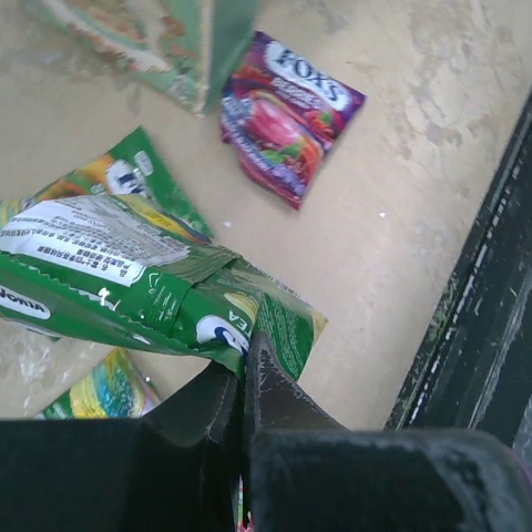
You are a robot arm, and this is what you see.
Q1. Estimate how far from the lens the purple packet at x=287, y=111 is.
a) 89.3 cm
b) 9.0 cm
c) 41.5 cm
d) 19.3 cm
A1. c

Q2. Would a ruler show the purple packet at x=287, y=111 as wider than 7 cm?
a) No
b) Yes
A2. b

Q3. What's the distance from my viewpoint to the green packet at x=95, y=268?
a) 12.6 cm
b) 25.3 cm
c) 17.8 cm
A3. a

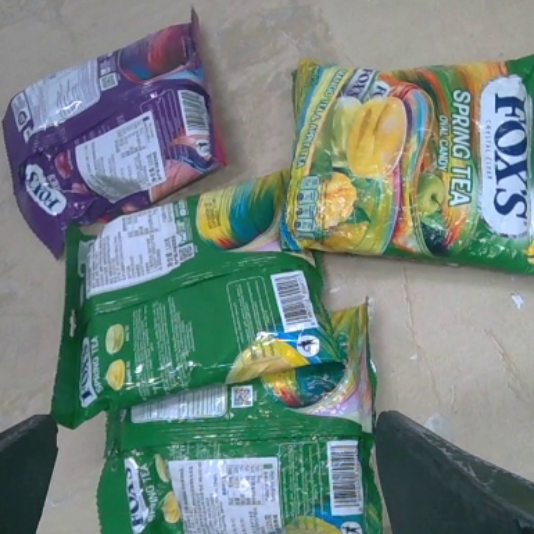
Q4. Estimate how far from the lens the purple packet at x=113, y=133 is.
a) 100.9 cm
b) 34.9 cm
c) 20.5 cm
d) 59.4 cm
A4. b

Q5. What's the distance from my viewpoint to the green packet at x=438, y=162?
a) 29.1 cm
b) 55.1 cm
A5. a

